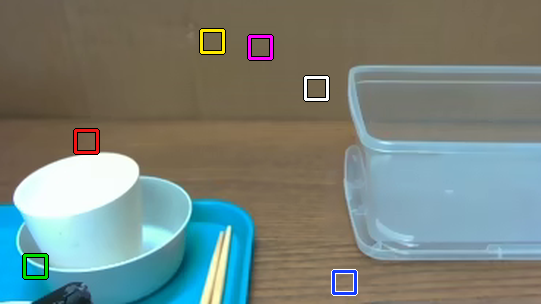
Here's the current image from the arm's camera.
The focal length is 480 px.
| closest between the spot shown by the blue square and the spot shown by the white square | The spot shown by the blue square. |
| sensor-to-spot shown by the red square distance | 0.61 m. |
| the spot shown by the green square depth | 0.33 m. |
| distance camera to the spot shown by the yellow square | 0.60 m. |
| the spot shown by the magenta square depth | 0.60 m. |
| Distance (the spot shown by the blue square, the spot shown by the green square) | 0.21 m. |
